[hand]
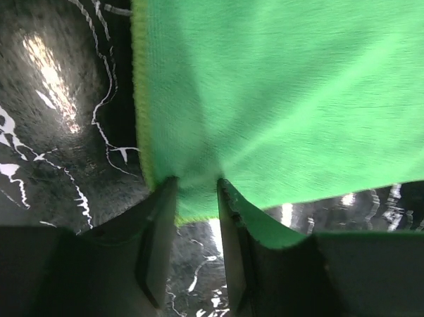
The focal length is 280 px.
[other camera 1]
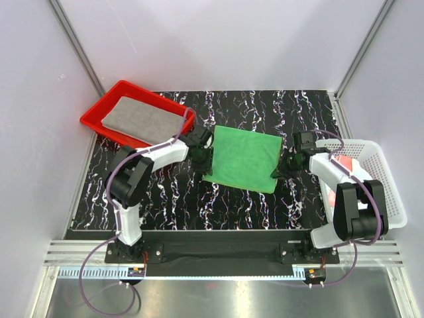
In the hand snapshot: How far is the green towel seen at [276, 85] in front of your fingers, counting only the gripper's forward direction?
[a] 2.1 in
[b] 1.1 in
[b] 1.1 in

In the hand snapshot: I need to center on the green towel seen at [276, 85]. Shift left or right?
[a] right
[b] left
[a] right

